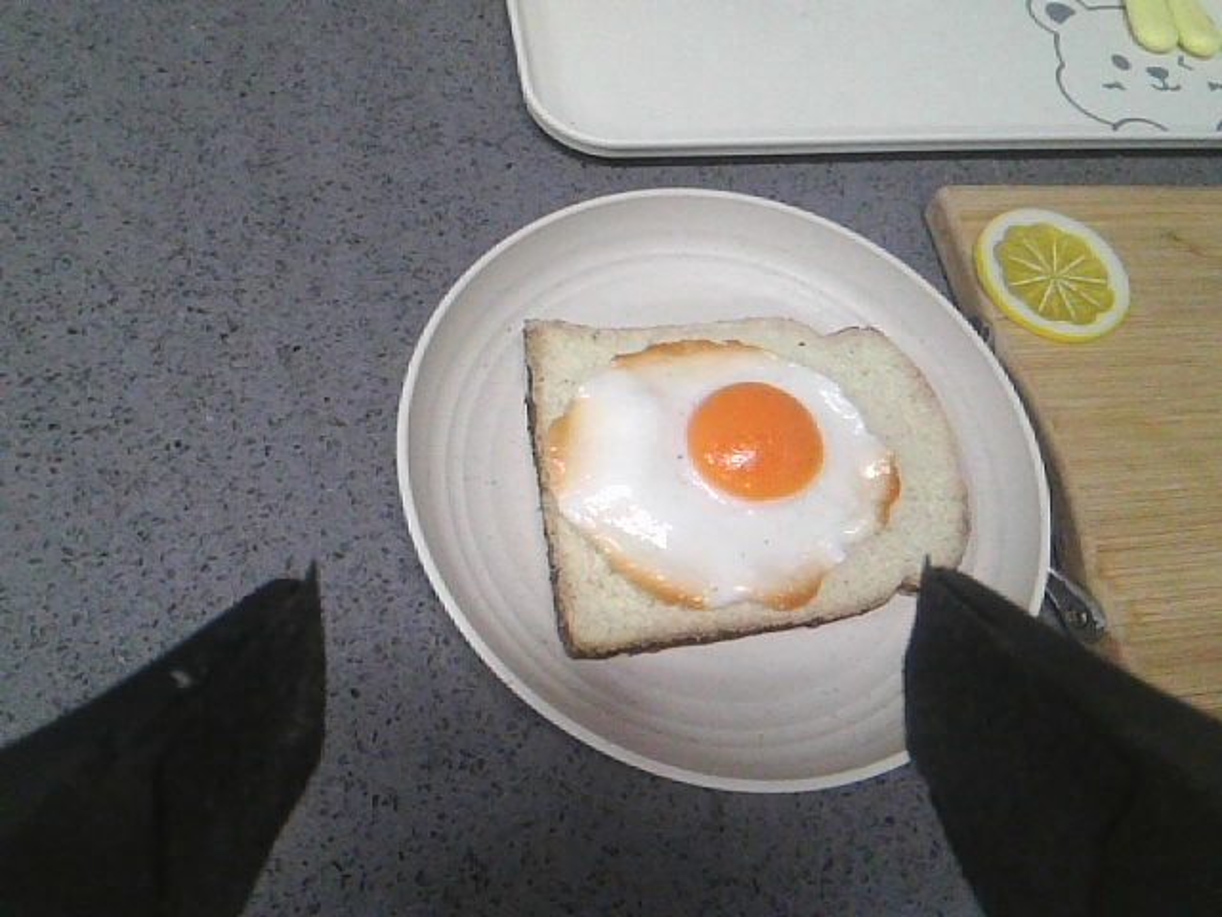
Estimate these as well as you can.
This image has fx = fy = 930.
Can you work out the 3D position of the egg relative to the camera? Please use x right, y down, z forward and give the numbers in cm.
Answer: (3.3, 1.7, 27.8)
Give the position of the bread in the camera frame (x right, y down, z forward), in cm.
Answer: (-0.1, 5.6, 26.1)
